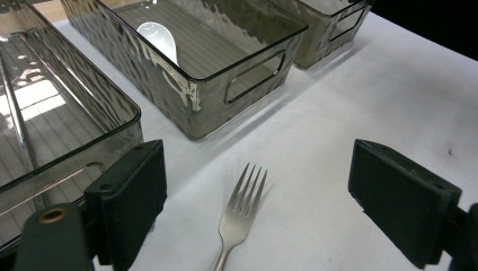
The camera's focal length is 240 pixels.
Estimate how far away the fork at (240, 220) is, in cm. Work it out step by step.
True size ≈ 2.3 cm
Endpoints: (223, 214), (250, 224)
Size in the image = √((250 - 223)² + (224 - 214)²) = 29 px
Depth = focal length · true size / size in the image = 240 · 2.3 / 29 = 19.0 cm
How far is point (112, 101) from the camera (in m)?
0.175
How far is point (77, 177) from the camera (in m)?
0.193
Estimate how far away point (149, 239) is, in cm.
17.6
